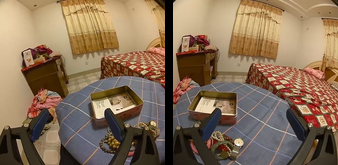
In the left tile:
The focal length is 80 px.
[request] What distance separates the spot at (x=57, y=152) from the camera? Roughly is fine.
[reply] 56 cm.
[request] quick check: the tabletop located at (x=75, y=111) or the spot at (x=70, y=23) closer to cam?
[reply] The tabletop located at (x=75, y=111).
[request] Checking: how far is the spot at (x=127, y=46) from my camera right now? Roughly is fine.
[reply] 228 cm.
[request] Tell me how far into the scene the spot at (x=124, y=36) sits, measured from the camera. Roughly is fine.
[reply] 212 cm.
[request] The spot at (x=129, y=63) and the spot at (x=84, y=66): which is further from the camera?
[reply] The spot at (x=84, y=66).
